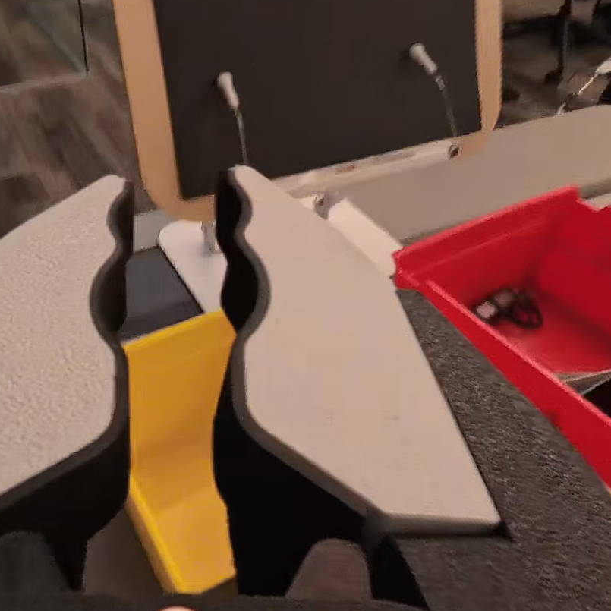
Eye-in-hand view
With the spot at pixel x=23, y=418 set to zero depth, the red bin at x=559, y=266 sits at 0.547m.
In this image, the depth of the yellow bin at x=177, y=423 is roughly 0.435m.
A string stretched from the spot at pixel x=23, y=418 to the red bin at x=559, y=266 would measure 0.606m.
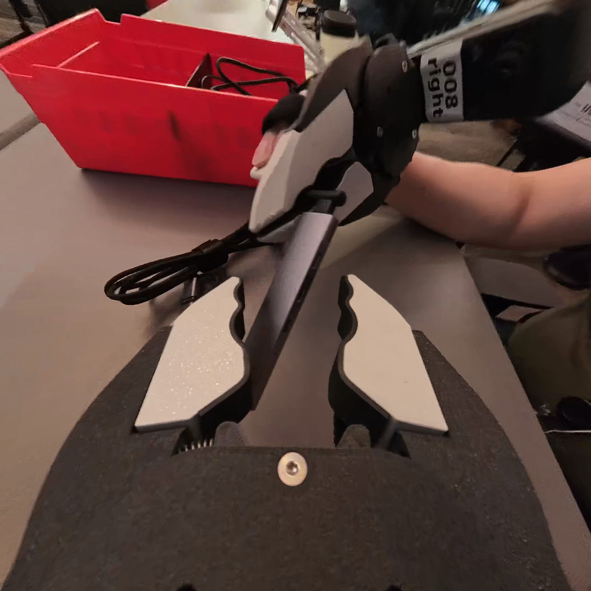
With the spot at pixel x=84, y=381 set to zero depth, the red bin at x=152, y=111 sits at 0.069m.
In this image, the depth of the table at x=97, y=224 is roughly 0.259m.
A string stretched from the hub at x=296, y=287 to the red bin at x=152, y=111 would measure 0.258m.
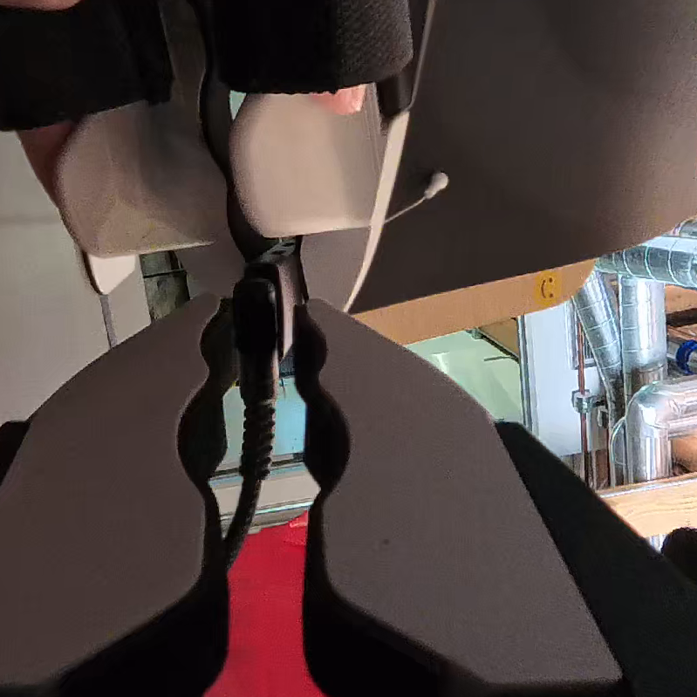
With the spot at pixel x=636, y=662 set to zero depth, the red bin at x=267, y=676 sits at 0.191m.
In this image, the depth of the dark board at x=561, y=51 is roughly 0.478m.
A string stretched from the red bin at x=267, y=676 to the dark board at x=561, y=51 would measure 0.419m.
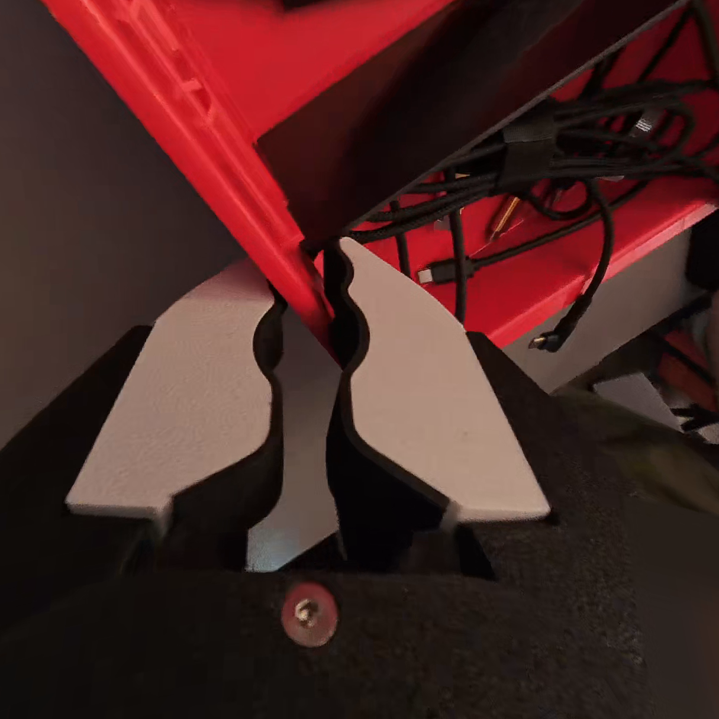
With the black divider at x=484, y=94 set to zero depth, the spot at pixel x=92, y=201 sits at 0.032m.
In this image, the depth of the spot at pixel x=466, y=240 is roughly 0.247m.
A string stretched from the spot at pixel x=466, y=240 to the black divider at x=484, y=94 would measure 0.121m.
